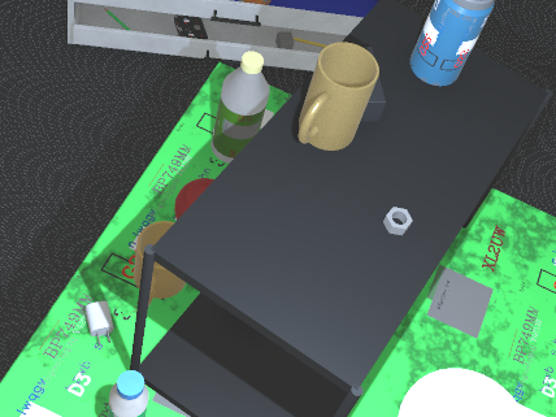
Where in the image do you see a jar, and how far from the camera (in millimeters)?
(454, 25), 1031 millimeters

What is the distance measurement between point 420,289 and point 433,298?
38.6 centimetres

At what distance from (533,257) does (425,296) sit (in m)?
0.198

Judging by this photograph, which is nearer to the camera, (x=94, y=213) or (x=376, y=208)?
(x=376, y=208)

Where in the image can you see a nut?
(398, 214)

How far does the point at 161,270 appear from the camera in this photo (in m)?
1.201

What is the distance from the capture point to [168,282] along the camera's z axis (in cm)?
123.0

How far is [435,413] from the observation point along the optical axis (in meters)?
1.239

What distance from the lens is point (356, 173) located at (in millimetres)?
1030

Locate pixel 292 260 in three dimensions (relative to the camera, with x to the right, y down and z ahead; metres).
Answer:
(0.015, 0.053, 0.956)

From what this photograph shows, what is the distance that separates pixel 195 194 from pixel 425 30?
1.297ft

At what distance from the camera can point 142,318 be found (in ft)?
3.450

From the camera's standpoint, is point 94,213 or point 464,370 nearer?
point 464,370

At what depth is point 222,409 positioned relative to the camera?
1180mm

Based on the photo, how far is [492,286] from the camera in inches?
53.87

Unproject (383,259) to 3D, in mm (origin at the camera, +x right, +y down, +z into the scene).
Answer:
(111, 53, 976)

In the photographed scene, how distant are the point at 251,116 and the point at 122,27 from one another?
135.5 cm

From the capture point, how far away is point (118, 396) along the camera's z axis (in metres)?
1.070
